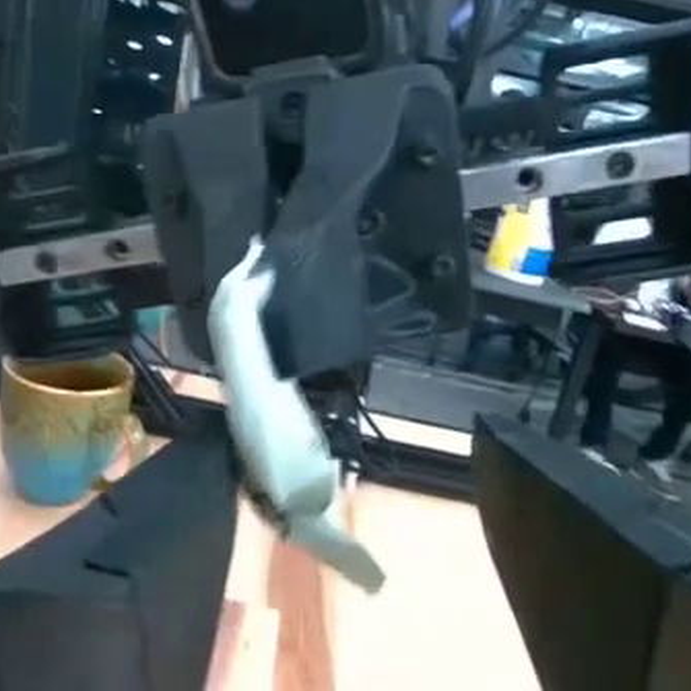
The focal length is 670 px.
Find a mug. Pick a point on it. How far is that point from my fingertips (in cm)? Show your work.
Where the fingertips would meet: at (366, 436), depth: about 10.9 cm
Mug: at (71, 425), depth: about 49.3 cm
Ahead = object depth - fingertip depth = 49.3 - 10.9 = 38.4 cm
Right of the fingertips: about -18.0 cm
Down from the fingertips: about 5.8 cm
Distance = sqrt(ahead^2 + right^2 + down^2) = sqrt(38.4^2 + (-18.0)^2 + 5.8^2) = 42.8 cm
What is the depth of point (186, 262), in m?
0.15
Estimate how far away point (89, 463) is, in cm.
51.1
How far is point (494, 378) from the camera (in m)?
3.62
